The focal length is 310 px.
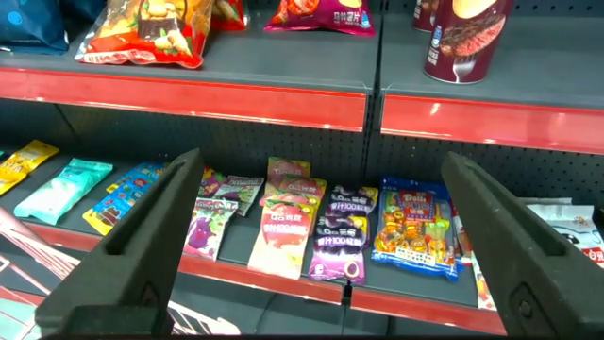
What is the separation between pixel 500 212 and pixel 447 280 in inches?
22.41

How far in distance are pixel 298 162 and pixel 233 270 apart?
305mm

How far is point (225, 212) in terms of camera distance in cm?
68.9

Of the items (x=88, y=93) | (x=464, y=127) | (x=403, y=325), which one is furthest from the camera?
(x=403, y=325)

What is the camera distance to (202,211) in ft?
2.290

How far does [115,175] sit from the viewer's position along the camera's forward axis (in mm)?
862

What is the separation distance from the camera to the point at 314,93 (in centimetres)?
32.3

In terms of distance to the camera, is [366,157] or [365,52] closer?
[365,52]

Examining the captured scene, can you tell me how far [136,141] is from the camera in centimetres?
83.8

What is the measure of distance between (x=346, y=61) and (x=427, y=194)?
0.439m

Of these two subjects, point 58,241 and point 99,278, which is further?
point 58,241

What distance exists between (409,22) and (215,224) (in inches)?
20.97

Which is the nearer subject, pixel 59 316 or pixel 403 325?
pixel 59 316

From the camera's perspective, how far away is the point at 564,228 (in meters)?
0.611

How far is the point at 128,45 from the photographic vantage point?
38.5cm

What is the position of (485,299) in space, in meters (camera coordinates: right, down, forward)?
(0.334, 0.227, 0.559)

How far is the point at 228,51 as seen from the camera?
41.5 cm

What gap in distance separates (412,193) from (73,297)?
70.4 cm

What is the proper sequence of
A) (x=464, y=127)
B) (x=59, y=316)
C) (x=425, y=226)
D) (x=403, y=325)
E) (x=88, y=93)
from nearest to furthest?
1. (x=59, y=316)
2. (x=464, y=127)
3. (x=88, y=93)
4. (x=425, y=226)
5. (x=403, y=325)

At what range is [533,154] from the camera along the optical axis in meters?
0.644

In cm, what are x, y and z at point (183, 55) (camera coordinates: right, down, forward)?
(-14.3, -14.5, 37.0)

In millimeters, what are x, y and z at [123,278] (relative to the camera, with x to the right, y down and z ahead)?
(-42, 24, 72)

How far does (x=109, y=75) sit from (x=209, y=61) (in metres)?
0.123
